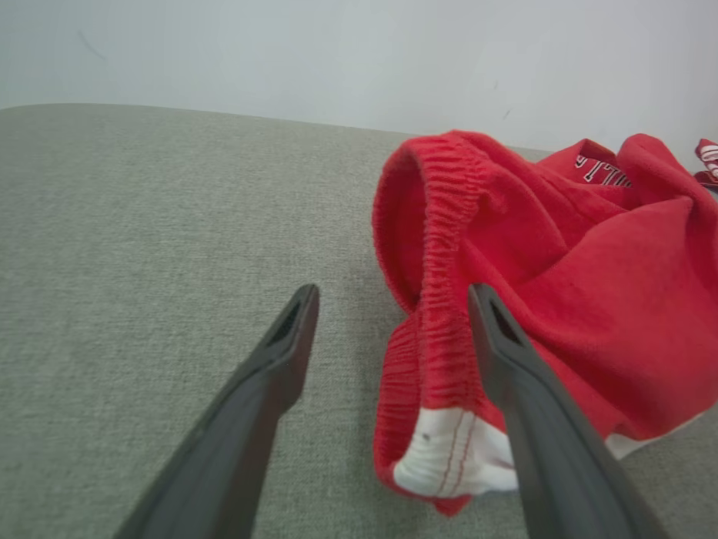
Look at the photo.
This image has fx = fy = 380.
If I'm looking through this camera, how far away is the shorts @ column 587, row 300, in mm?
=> approximately 118 millimetres
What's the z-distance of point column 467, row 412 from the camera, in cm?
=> approximately 9.2 centimetres
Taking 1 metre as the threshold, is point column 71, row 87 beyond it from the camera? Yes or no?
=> no
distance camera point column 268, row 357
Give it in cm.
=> approximately 8.0 centimetres
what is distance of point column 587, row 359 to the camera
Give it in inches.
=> approximately 4.3 inches
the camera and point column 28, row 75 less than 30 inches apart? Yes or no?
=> yes
